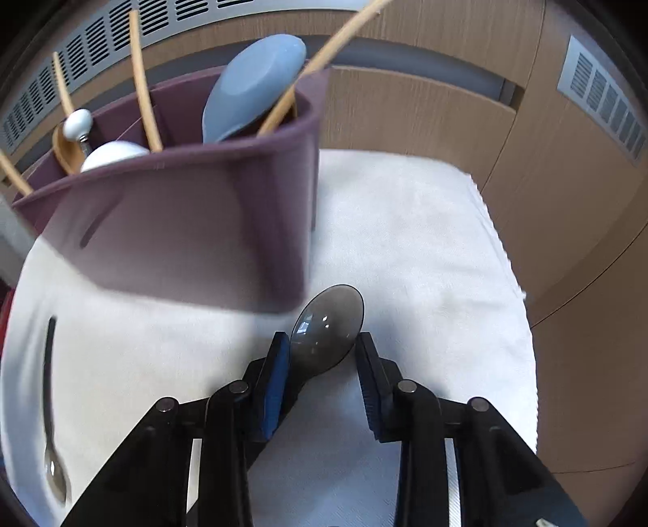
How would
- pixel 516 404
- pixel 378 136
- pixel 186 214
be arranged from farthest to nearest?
1. pixel 378 136
2. pixel 516 404
3. pixel 186 214

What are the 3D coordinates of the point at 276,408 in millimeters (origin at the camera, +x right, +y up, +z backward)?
(-17, -49, -82)

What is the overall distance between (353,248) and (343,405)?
0.323 ft

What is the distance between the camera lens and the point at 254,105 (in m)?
0.085

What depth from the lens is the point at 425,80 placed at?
0.157m

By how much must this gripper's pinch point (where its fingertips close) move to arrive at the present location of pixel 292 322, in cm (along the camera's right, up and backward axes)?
(-1.8, 1.0, -0.8)

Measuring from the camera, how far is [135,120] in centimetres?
9.9

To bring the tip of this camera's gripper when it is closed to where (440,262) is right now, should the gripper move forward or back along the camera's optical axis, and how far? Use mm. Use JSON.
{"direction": "forward", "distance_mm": 22}

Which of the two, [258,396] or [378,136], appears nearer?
[258,396]

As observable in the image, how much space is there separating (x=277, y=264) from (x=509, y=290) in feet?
0.513

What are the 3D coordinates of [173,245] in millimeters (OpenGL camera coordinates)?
(-58, 11, -84)

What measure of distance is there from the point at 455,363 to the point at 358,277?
3.03 inches

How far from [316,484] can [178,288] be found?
125 millimetres

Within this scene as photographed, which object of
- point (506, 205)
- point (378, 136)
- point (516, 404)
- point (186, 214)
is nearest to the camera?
point (186, 214)

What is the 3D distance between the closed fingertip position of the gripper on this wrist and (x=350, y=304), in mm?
25

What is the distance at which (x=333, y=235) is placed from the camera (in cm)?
17.2

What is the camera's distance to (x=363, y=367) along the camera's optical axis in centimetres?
10.2

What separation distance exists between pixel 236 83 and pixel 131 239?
8.0 centimetres

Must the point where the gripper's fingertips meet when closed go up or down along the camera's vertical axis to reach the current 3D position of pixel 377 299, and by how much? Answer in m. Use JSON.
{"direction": "up", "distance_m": 0.022}

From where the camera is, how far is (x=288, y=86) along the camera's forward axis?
0.083 meters

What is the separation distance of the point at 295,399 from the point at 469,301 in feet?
0.375

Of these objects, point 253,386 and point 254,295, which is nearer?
point 253,386

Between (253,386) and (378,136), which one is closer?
(253,386)

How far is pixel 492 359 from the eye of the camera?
11.3cm

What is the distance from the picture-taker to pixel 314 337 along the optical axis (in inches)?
4.85

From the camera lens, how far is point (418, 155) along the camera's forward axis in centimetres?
21.9

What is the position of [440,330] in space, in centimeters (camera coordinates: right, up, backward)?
(6.5, -3.2, -12.7)
